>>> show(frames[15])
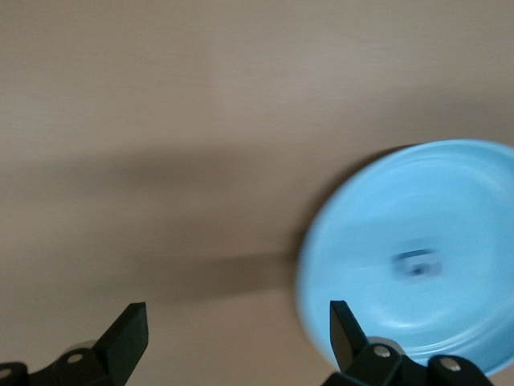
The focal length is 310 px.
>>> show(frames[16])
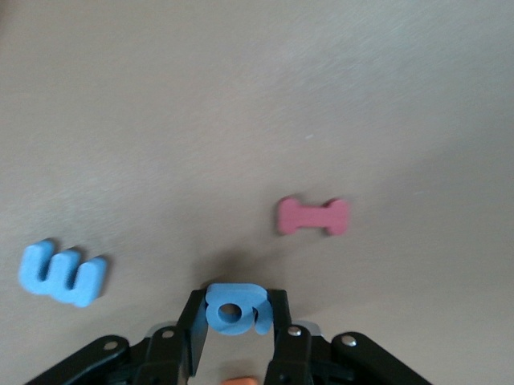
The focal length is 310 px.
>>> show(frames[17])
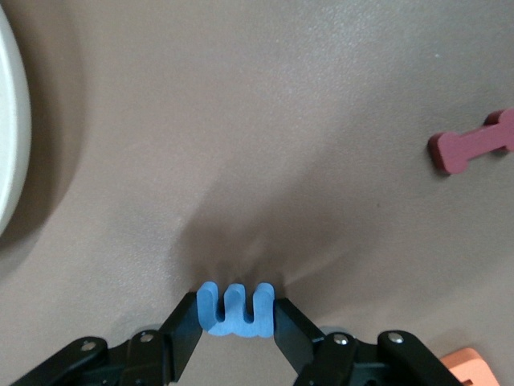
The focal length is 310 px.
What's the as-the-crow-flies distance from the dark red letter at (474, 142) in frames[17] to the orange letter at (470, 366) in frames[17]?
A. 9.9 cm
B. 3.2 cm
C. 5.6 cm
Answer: A
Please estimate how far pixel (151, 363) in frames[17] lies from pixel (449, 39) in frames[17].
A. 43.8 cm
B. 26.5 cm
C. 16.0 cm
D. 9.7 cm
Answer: C
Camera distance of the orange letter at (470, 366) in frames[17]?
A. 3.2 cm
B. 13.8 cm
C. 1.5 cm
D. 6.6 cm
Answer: B
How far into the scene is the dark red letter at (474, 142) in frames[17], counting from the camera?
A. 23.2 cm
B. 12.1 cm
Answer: B
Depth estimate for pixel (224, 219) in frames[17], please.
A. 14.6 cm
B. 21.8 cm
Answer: A
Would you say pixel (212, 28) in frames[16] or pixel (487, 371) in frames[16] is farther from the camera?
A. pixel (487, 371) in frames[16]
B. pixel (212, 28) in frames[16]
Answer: A
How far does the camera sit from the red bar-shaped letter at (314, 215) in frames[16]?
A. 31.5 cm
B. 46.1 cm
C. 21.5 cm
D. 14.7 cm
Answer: D
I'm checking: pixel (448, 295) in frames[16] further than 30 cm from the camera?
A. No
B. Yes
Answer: A
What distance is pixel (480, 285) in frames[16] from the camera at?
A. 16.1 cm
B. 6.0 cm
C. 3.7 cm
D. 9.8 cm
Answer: A
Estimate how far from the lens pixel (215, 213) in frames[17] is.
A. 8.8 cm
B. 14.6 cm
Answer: B
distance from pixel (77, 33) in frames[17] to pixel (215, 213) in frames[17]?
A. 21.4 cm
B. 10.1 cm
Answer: B
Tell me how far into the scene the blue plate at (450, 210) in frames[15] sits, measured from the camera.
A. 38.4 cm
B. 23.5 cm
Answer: B
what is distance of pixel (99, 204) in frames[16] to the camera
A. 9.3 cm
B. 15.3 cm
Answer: B
